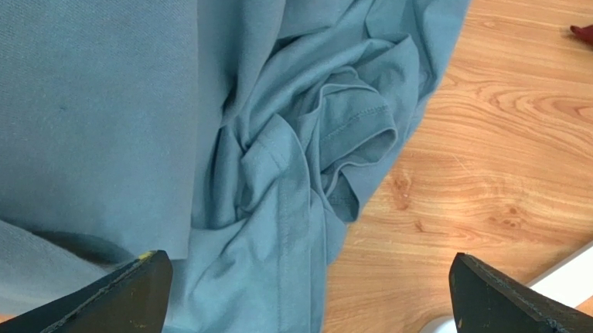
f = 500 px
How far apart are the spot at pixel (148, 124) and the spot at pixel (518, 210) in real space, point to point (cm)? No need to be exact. Approximately 31 cm.
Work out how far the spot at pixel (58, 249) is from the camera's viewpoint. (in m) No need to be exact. Around 0.18 m.
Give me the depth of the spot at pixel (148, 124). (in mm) The depth is 188 mm.
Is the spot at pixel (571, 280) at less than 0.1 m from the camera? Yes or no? no
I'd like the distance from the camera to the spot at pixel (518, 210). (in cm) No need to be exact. Depth: 39 cm.
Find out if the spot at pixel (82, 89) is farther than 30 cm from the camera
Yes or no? no
